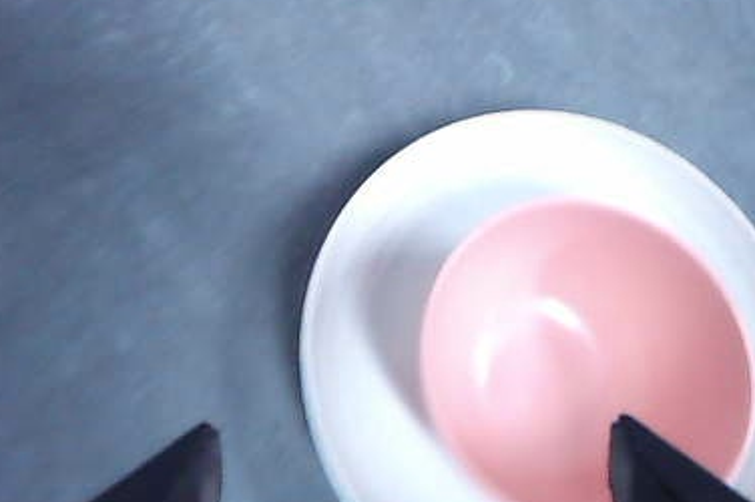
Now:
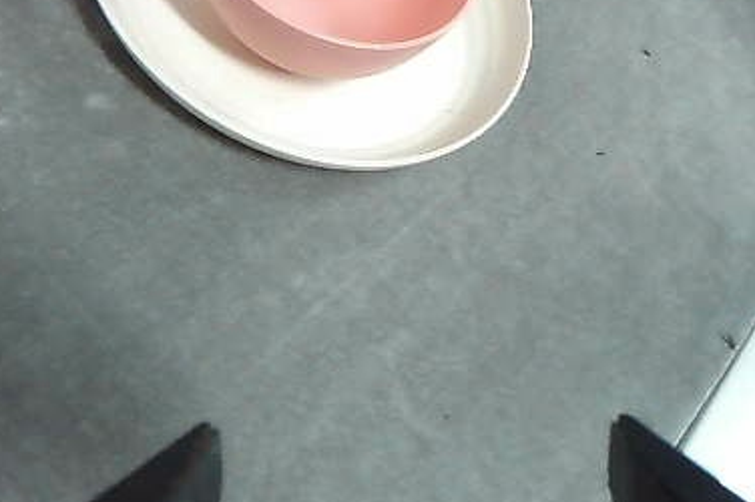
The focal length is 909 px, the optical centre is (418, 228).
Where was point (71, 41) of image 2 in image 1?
[286, 438]
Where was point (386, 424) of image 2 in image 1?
out of view
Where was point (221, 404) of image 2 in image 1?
out of view
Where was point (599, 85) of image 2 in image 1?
out of view
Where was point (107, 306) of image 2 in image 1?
out of view
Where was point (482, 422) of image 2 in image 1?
out of view
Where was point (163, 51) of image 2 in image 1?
[378, 462]
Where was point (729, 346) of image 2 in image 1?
out of view
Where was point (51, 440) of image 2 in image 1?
out of view
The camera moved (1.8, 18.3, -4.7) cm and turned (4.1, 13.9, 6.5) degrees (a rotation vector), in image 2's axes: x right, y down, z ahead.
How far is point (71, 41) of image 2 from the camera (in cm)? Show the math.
Match in image 1: (286, 438)
Lens distortion: small
Without the rotation = (286, 438) rotated by (-4.1, -13.9, -6.5) degrees = (74, 552)
Disparity in y = 552 - 41 = 511 px
Pixels from centre = 552 - 228 = 324 px
Depth = (focal length × move down - pixels from centre × move ahead) / disparity = (909 × 18.3 - 324 × (-4.7)) / 511 = (16634.7 - (-1522.8)) / 511 = 18157.5 / 511 = 35.5 cm
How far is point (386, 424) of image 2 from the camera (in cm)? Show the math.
Match in image 1: out of view, so can't triangulate
Estimated depth ≈ 34.0 cm
